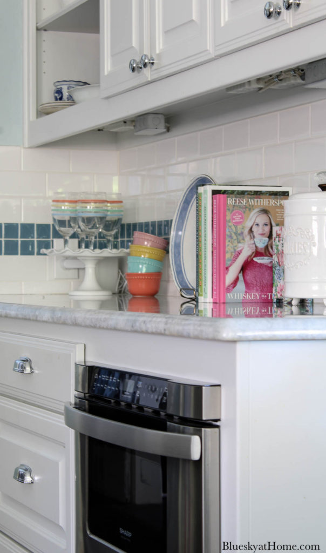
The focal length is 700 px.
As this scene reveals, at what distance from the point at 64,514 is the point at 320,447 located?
70 cm

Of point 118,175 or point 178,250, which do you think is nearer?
point 178,250

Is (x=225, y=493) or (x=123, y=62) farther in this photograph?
(x=123, y=62)

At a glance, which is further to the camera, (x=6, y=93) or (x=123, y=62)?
(x=6, y=93)

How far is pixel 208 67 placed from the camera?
1592mm

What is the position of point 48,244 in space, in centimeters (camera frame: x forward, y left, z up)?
(261, 42, 12)

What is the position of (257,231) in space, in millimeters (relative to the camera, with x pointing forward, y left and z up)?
(1638, -221, 104)

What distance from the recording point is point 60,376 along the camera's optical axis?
1.57m

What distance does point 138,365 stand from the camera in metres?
1.32

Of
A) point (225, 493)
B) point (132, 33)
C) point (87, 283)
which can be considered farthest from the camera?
point (87, 283)

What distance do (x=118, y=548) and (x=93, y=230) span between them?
132 cm

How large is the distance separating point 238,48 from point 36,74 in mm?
1278

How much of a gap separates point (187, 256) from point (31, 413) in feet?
2.14

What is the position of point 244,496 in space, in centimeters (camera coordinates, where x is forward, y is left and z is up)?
(109, -13, -34)

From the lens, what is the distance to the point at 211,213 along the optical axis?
1643 mm

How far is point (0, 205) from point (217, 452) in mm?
1662

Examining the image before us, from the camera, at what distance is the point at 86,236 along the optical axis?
8.45 ft

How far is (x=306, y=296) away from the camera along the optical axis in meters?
1.36

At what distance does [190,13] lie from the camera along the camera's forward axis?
1.63 metres

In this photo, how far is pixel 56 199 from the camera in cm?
248

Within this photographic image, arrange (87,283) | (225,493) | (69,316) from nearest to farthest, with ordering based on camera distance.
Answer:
(225,493) < (69,316) < (87,283)

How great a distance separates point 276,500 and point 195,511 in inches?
5.4

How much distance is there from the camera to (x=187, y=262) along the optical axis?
2064 mm
